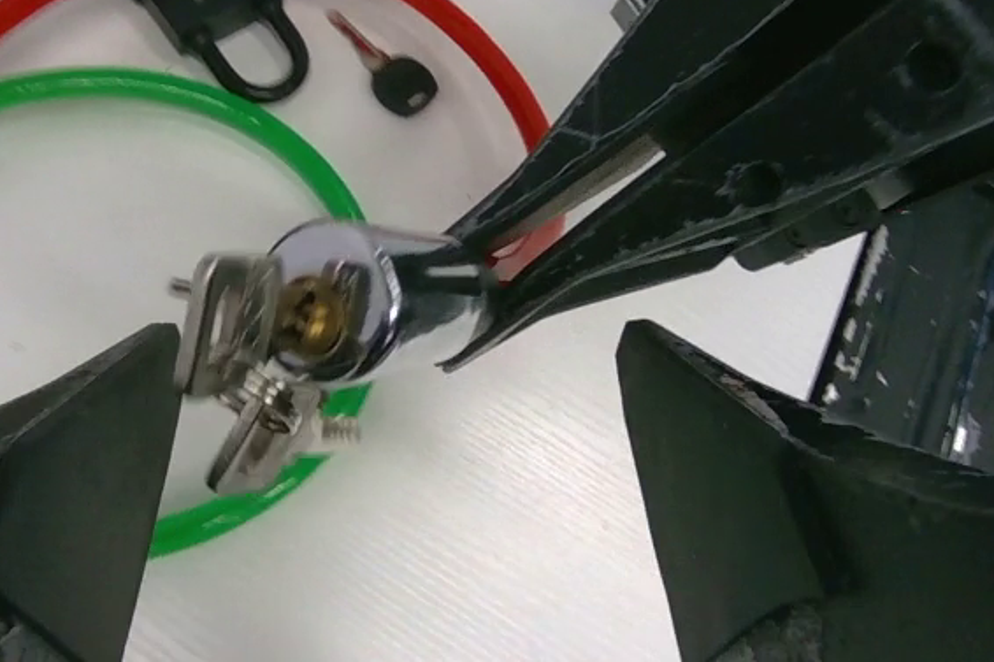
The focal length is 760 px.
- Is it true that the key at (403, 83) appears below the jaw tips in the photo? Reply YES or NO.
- NO
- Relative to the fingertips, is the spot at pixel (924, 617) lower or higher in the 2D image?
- lower
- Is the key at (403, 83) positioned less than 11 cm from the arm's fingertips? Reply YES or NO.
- NO
